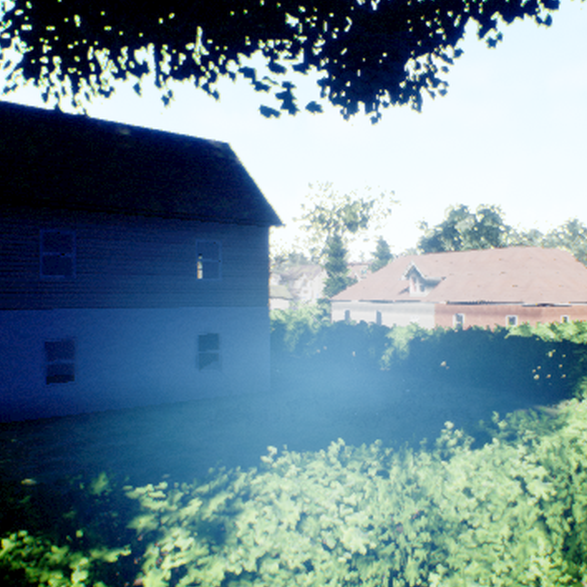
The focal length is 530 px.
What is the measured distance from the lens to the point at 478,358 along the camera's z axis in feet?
75.7

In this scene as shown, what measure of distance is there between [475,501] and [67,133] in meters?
21.5

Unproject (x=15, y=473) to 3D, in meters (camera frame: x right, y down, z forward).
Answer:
(-6.07, 4.05, 12.71)

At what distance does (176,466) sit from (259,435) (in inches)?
121

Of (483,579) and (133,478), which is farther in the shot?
(133,478)

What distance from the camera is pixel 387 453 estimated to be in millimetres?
6001

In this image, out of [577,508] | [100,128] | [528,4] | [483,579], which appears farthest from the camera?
[100,128]

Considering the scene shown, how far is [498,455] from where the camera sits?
18.4 feet

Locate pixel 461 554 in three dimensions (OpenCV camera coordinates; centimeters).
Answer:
(176, 273, 523)

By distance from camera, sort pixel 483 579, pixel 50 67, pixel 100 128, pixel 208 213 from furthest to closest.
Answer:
pixel 100 128 → pixel 208 213 → pixel 50 67 → pixel 483 579

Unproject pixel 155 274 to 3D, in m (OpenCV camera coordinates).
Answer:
(-4.82, -0.63, 20.07)

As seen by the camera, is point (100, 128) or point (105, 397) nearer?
point (105, 397)

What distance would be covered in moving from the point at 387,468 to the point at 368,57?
853 centimetres

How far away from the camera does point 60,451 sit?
47.0 feet

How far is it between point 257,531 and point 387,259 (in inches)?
2312

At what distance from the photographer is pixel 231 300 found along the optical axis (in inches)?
846

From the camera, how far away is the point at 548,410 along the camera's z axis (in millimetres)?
17150

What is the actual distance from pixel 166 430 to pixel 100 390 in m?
4.15

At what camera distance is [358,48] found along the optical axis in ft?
27.3

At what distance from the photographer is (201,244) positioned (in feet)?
93.4

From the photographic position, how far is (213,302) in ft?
69.3

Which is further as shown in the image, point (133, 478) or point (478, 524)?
point (133, 478)

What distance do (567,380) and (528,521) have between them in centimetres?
1490
